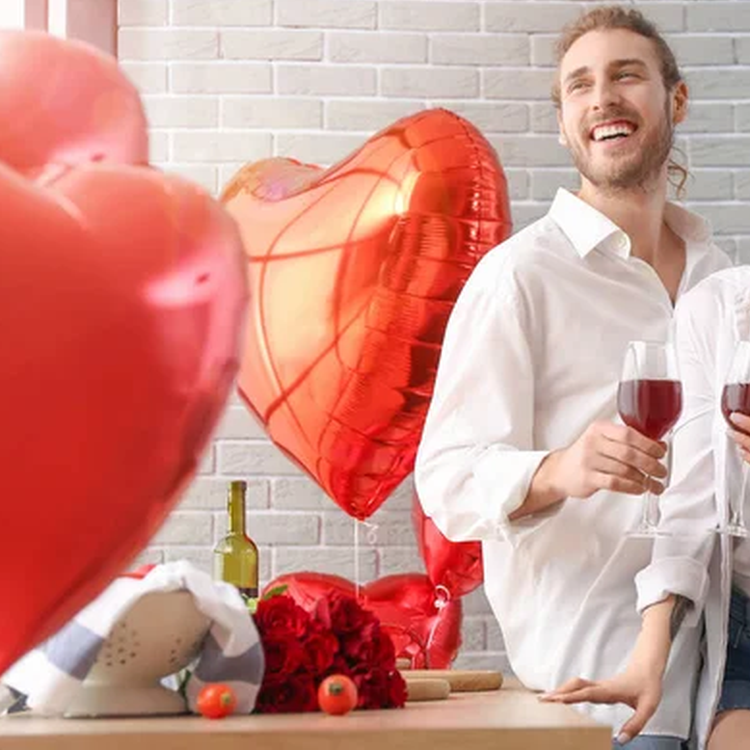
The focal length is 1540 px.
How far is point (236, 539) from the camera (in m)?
3.17
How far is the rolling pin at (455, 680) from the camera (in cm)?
197.3
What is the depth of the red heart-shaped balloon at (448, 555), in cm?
319.1
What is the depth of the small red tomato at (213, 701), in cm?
147.9
